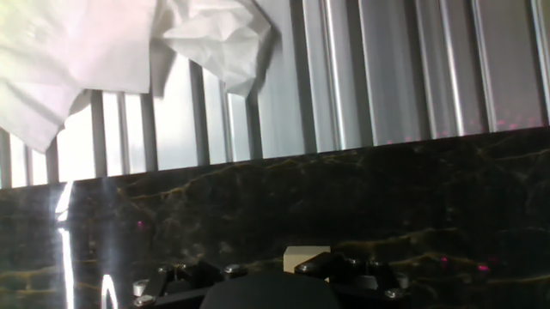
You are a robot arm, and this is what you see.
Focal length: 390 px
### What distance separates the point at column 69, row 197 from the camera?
Looks like 11.8 inches.

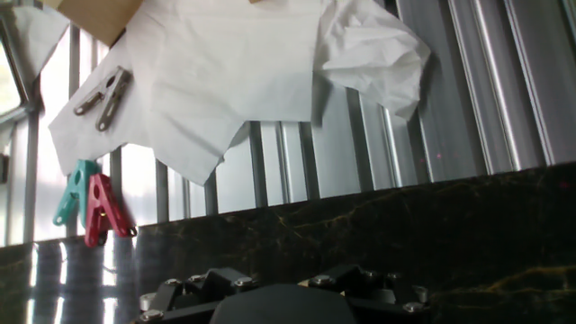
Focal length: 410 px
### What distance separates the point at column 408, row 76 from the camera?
Looks like 11.8 inches.

